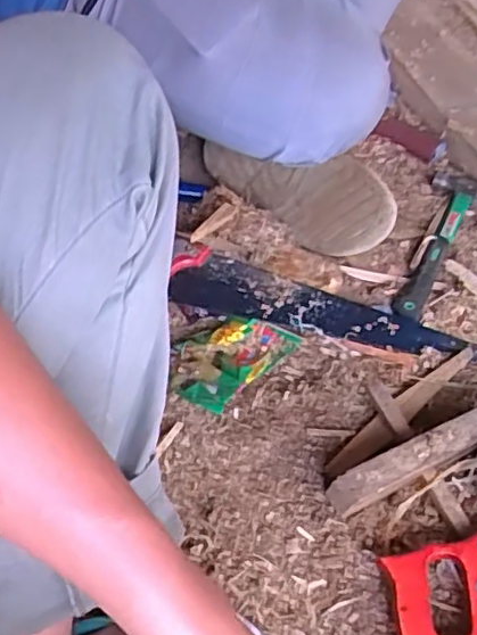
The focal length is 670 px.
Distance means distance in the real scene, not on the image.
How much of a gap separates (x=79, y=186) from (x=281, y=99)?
1.452 feet

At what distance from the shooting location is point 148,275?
37.6cm

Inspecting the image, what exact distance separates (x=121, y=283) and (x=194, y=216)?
1.701 feet

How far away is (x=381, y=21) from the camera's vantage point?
109.2cm

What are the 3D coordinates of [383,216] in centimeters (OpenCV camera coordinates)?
(16.4, -11.3, 77.5)

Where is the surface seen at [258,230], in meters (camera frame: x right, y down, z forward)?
(0.024, -0.103, 0.813)

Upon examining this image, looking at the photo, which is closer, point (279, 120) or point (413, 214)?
point (279, 120)

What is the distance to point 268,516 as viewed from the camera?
2.009 ft

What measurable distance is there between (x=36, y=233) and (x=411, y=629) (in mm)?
424

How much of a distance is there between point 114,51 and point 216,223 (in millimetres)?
451

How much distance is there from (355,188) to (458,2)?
0.609 metres

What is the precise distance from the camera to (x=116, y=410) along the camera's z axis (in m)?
0.386

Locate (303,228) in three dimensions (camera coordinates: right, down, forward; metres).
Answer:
(0.078, -0.107, 0.824)

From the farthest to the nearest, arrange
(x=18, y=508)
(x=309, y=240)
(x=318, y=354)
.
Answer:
(x=309, y=240) → (x=318, y=354) → (x=18, y=508)

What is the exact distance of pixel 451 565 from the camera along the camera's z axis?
1.878 feet

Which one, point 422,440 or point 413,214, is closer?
point 422,440

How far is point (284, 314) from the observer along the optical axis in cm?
74.7

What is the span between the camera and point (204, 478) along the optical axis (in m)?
0.633

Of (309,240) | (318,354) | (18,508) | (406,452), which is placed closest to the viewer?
(18,508)

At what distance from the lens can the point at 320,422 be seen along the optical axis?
0.668 meters

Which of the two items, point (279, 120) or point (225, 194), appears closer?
point (279, 120)

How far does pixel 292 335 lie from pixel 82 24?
17.05 inches

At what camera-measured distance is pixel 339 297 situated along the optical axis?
76.3 centimetres
